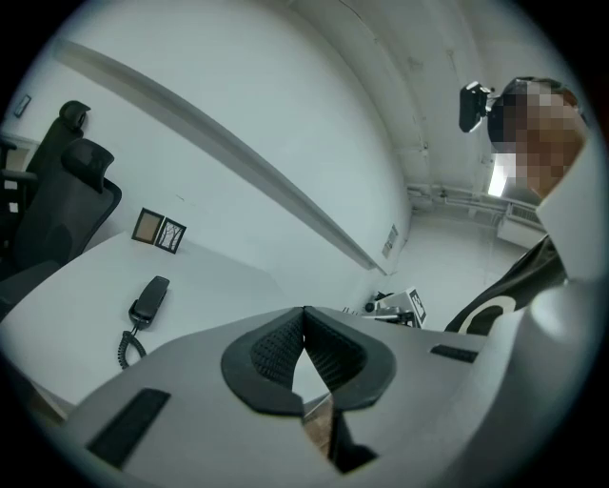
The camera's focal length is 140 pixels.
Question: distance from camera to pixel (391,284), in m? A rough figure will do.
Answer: Relative to the camera, pixel (391,284) sits at a depth of 2.4 m.

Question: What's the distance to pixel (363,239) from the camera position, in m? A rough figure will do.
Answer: Pixel (363,239) has a depth from the camera of 1.7 m.

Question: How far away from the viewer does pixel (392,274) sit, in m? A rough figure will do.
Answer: The depth of pixel (392,274) is 2.5 m.

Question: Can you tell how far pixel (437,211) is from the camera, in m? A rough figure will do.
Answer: Relative to the camera, pixel (437,211) sits at a depth of 2.2 m.

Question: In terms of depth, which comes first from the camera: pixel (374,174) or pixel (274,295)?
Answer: Of pixel (374,174) and pixel (274,295), the one in front from the camera's view is pixel (274,295).

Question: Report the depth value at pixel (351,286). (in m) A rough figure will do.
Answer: From the viewpoint of this photo, pixel (351,286) is 2.1 m away.

